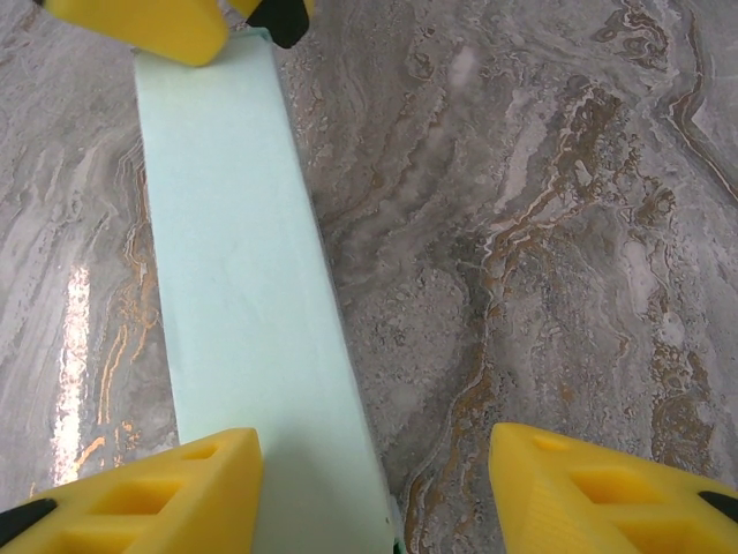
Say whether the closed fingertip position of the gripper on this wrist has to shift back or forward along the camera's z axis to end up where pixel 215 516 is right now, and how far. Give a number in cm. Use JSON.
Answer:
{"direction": "back", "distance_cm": 2.4}

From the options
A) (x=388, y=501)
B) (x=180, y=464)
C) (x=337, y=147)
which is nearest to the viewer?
(x=180, y=464)

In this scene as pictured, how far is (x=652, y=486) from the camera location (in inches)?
2.56

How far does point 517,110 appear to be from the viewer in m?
0.26

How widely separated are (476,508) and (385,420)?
5.2 cm

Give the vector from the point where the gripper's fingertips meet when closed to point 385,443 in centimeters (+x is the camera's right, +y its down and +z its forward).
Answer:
(0.6, 3.7, 10.2)

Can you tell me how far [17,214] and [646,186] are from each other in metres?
0.34

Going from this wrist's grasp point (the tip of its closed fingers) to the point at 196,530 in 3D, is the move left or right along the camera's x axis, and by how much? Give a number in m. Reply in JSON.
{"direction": "left", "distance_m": 0.025}

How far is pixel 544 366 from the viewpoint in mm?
210

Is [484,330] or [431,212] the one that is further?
[431,212]

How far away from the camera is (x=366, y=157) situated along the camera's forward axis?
24.8 cm

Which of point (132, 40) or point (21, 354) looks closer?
point (132, 40)

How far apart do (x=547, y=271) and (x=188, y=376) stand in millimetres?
183

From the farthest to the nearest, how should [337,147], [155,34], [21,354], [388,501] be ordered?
1. [337,147]
2. [21,354]
3. [155,34]
4. [388,501]

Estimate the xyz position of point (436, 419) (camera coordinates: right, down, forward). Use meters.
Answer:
(0.029, 0.063, 0.200)

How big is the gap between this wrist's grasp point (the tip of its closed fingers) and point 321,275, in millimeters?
43

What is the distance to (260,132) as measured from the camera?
0.13 meters

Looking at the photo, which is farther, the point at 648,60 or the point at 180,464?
the point at 648,60

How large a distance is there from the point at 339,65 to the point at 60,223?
0.18m

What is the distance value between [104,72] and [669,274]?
335mm

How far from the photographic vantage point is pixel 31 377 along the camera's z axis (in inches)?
7.84

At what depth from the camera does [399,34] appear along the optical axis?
0.28m

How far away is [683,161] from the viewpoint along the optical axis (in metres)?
0.26

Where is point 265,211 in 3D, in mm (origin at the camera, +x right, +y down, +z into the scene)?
(-28, -17, 119)

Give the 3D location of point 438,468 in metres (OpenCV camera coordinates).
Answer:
(0.029, 0.082, 0.192)

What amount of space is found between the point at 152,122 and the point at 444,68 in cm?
20.0

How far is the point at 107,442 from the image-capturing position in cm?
19.1
